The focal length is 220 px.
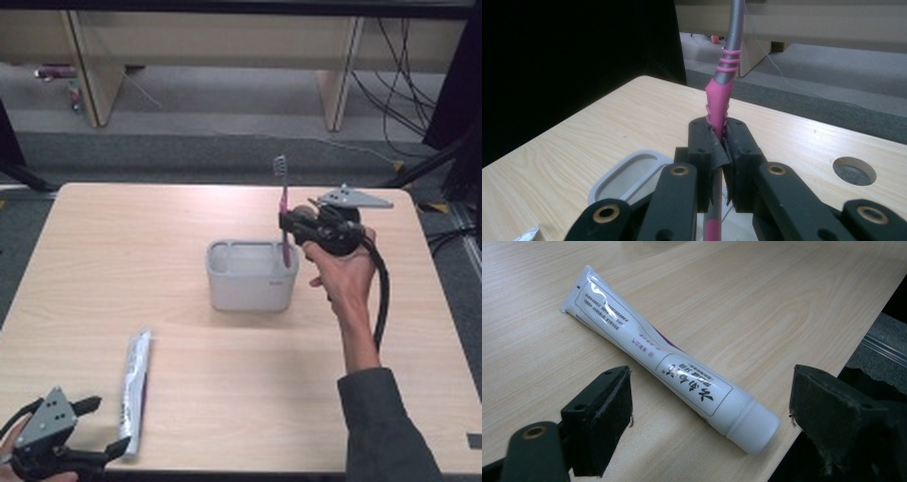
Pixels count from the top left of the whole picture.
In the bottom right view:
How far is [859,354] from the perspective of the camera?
1.081 meters

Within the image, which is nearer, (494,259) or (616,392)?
(616,392)

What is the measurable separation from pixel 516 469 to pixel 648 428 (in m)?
0.091

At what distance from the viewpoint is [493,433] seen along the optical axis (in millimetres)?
128

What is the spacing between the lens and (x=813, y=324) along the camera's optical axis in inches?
8.21

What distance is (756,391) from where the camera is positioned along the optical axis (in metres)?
0.159

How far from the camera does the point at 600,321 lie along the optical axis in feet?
0.535

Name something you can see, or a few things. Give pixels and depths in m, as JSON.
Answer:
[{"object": "tube", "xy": [667, 361], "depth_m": 0.134}]

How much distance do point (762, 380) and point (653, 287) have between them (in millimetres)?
142

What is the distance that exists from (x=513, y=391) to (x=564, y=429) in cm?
11.6

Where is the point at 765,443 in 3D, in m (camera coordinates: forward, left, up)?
(0.119, -0.039, -0.045)

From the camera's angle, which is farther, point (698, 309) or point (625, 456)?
point (698, 309)

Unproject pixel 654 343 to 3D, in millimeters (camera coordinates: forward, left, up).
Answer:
(143, 26, 12)

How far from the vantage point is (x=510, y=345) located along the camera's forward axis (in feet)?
0.543

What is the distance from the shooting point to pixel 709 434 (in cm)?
13.8

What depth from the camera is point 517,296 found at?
0.652 feet

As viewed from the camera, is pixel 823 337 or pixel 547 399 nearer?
pixel 547 399

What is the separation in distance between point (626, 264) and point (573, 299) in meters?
0.086
